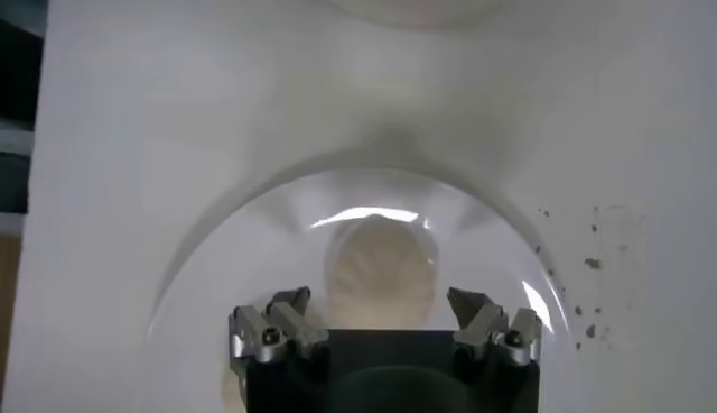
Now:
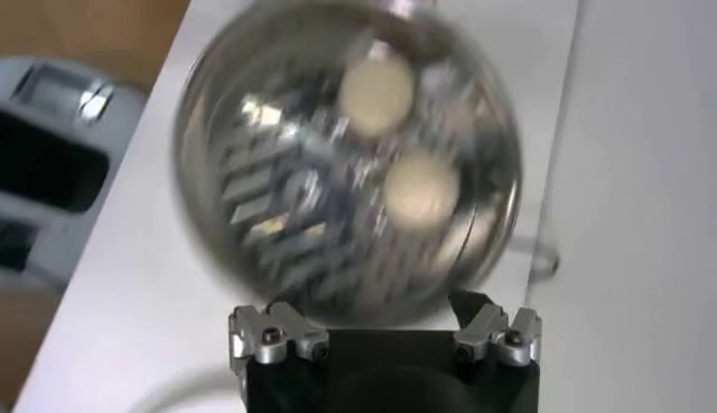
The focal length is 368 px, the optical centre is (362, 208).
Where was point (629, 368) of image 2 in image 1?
out of view
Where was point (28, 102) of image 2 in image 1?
out of view
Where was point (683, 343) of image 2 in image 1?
out of view
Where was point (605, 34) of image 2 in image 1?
out of view
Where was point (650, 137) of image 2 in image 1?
out of view
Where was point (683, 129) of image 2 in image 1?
out of view
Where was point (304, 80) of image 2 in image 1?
out of view
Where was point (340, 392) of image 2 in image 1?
on the gripper
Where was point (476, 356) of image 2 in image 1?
on the gripper
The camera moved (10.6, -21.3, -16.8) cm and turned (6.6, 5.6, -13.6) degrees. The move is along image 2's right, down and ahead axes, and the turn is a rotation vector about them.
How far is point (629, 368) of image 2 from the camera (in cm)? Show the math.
Match in image 1: out of view, so can't triangulate
Depth by eye ≈ 54.5 cm
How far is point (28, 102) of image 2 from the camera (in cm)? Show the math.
Match in image 1: out of view, so can't triangulate
Depth by eye ≈ 92.9 cm
